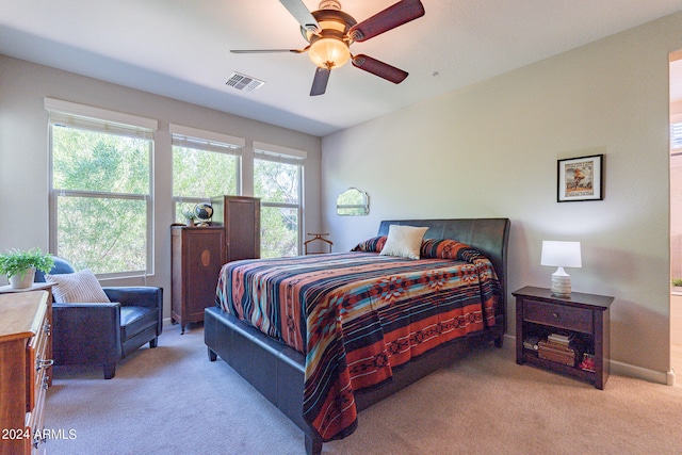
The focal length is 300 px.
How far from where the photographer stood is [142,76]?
323cm

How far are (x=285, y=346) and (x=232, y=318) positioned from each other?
0.83m

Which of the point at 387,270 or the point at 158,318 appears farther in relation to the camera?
the point at 158,318

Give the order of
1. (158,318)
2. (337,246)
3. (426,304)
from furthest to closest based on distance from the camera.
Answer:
(337,246), (158,318), (426,304)

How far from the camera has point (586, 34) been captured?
2.56 m

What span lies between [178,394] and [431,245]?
2625mm

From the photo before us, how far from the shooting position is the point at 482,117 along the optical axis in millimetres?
3396

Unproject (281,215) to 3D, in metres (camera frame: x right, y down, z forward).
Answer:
(-0.98, -0.19, 5.04)

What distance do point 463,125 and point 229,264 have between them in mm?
3018

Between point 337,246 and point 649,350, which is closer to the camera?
point 649,350

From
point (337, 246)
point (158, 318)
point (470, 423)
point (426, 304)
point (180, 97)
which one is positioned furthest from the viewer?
point (337, 246)

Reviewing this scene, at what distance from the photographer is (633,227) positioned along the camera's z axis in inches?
97.8

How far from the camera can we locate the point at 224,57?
2.88 meters

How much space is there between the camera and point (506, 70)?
3.17m

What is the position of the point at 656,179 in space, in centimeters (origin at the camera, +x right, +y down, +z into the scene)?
(248, -38, 238)

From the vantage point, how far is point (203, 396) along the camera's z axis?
2176 millimetres

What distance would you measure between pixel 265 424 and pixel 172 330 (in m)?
2.28

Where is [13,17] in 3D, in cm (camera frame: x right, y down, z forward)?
(-251, -161, 232)

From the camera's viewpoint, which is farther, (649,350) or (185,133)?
(185,133)

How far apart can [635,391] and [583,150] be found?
6.45 ft

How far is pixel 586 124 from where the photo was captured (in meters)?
2.71

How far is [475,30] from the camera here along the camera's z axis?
2.48 metres

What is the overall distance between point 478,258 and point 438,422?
1631 millimetres
